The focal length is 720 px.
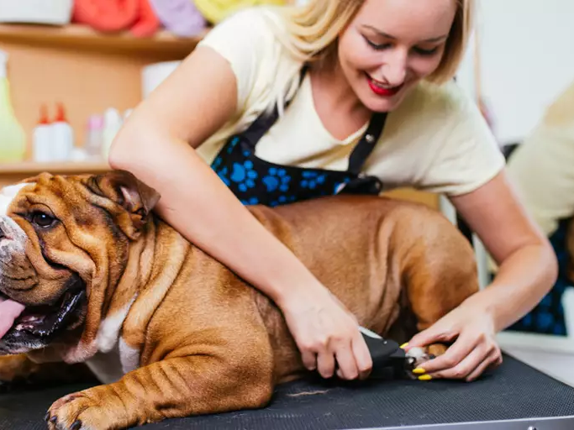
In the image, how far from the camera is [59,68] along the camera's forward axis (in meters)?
2.98

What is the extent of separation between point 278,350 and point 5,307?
20.1 inches

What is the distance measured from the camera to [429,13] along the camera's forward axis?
4.39ft

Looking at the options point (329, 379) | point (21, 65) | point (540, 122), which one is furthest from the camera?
point (21, 65)

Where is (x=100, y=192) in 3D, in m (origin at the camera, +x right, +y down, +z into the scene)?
(-0.32, -0.04, 1.21)

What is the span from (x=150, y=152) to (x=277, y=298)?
1.15ft

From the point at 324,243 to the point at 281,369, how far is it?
0.28m

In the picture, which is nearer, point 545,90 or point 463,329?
point 463,329

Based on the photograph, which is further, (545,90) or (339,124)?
(545,90)

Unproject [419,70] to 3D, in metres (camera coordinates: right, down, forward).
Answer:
(0.26, -0.28, 1.43)

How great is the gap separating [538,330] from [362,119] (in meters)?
1.24

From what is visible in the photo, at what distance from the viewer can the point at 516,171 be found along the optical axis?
2487mm

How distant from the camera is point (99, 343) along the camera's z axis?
3.98ft

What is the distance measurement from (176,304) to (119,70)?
6.98ft

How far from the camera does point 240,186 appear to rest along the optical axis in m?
1.57

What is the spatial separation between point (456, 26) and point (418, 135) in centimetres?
25

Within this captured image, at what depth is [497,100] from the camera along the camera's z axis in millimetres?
2560

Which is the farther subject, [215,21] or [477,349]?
[215,21]

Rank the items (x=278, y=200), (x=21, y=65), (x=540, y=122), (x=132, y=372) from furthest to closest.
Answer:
(x=21, y=65), (x=540, y=122), (x=278, y=200), (x=132, y=372)

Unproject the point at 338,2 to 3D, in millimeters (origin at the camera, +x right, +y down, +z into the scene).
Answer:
(100, -417, 1419)

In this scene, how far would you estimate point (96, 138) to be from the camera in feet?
9.64

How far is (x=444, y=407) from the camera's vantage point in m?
1.15

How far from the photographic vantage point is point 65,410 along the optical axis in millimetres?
994
